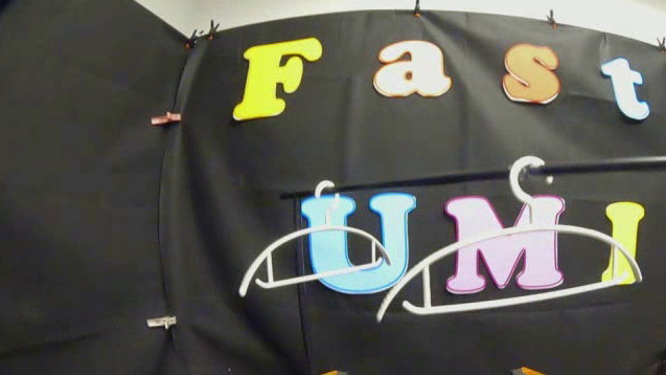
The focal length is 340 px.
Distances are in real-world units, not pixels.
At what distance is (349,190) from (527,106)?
70.8cm

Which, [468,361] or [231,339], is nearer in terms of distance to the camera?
[468,361]

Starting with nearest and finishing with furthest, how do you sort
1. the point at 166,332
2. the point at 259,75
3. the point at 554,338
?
the point at 554,338, the point at 166,332, the point at 259,75

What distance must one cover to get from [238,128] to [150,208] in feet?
1.401

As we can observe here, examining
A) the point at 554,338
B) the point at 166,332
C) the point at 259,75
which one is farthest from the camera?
the point at 259,75

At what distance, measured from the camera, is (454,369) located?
2.566ft

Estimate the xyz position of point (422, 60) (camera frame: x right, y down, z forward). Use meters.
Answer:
(0.271, -0.490, 1.019)

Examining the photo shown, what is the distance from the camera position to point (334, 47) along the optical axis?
110.6 cm

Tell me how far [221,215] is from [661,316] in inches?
62.20

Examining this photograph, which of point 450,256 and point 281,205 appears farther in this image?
point 281,205

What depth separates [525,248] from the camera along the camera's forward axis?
31.82 inches

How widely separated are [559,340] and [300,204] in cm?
91.8

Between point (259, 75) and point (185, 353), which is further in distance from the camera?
point (259, 75)

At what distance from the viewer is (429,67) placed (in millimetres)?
1008

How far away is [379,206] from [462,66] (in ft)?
1.947

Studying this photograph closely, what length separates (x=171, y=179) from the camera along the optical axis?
3.542ft

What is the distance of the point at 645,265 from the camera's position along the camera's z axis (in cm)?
69.3

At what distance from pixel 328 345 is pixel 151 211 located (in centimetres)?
75.4

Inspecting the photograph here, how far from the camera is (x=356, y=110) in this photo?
103.5cm

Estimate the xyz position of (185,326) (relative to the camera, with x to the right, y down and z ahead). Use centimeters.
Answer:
(-53.5, 49.3, 96.9)

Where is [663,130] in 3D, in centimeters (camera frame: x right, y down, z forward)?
(112.3, -28.6, 73.0)

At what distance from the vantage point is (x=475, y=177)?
41.8 centimetres

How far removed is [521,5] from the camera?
105.7 centimetres
